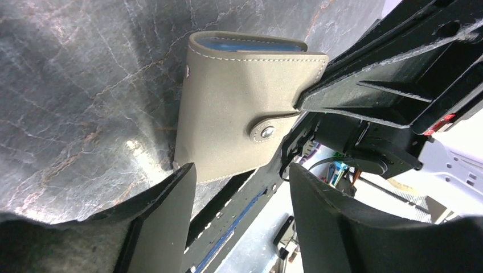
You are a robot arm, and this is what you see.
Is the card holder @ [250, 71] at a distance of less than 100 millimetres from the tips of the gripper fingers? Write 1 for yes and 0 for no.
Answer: 1
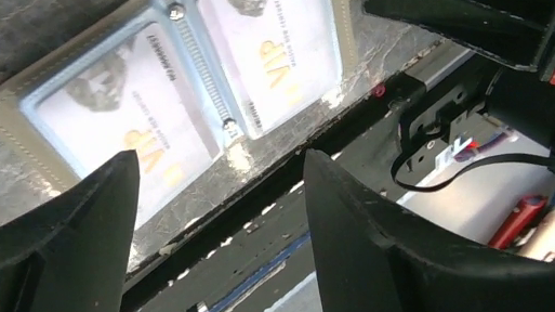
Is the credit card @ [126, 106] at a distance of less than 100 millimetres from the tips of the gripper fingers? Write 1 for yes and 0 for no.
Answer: 1
